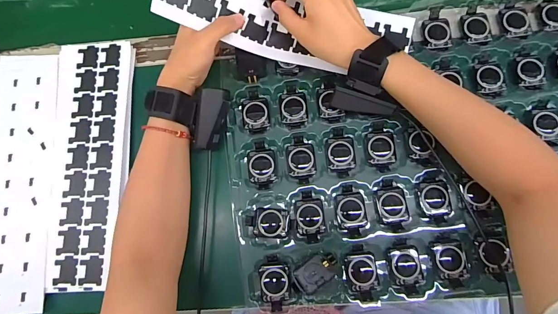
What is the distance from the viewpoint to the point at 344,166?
38.2cm

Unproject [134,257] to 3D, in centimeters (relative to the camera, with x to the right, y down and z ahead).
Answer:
(-13.9, 9.7, 32.6)

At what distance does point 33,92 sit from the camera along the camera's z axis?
1.422 ft

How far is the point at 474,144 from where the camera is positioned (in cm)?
31.0

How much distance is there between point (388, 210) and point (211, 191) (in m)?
0.21

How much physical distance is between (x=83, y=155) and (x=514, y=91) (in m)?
0.52

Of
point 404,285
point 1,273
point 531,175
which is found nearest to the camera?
point 531,175

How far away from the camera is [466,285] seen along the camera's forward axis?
34.4 centimetres

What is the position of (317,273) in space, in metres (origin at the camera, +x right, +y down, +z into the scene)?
(0.041, 0.125, 0.360)

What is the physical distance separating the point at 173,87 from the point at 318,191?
0.654 feet

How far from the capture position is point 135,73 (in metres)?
0.44

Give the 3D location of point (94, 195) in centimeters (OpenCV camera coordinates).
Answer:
(-21.7, 4.5, 39.9)

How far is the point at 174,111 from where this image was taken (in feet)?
1.21

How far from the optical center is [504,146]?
0.972 feet

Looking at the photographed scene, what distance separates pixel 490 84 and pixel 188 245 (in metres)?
0.39

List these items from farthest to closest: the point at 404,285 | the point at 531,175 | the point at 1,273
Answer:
the point at 1,273, the point at 404,285, the point at 531,175

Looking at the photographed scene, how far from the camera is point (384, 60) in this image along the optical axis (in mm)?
315

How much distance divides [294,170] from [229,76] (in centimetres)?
13.9

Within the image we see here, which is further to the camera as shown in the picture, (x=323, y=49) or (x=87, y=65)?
(x=87, y=65)

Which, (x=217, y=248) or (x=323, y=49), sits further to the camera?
(x=217, y=248)

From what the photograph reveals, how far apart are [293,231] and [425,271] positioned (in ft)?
0.48

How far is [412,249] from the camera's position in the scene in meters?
0.36

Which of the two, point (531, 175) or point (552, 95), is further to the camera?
point (552, 95)
